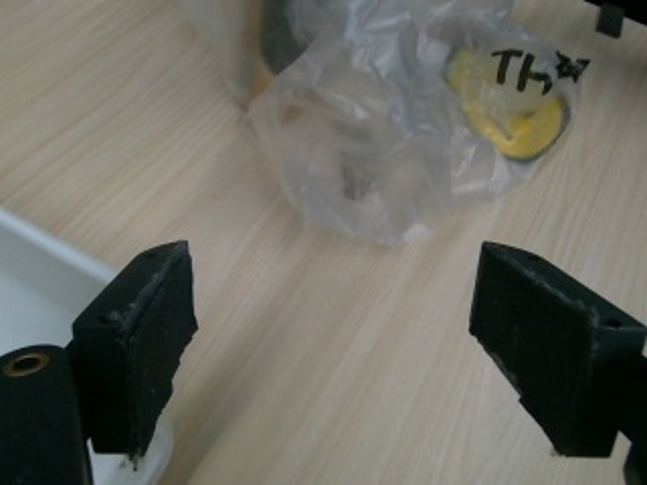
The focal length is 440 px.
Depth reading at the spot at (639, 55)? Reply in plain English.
The spot at (639, 55) appears at a camera distance of 395 mm.
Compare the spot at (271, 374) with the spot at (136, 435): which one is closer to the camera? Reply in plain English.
Looking at the spot at (271, 374) and the spot at (136, 435), what sits nearer the lens is the spot at (136, 435).
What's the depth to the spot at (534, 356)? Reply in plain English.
In this image, the depth of the spot at (534, 356) is roughly 84 mm.
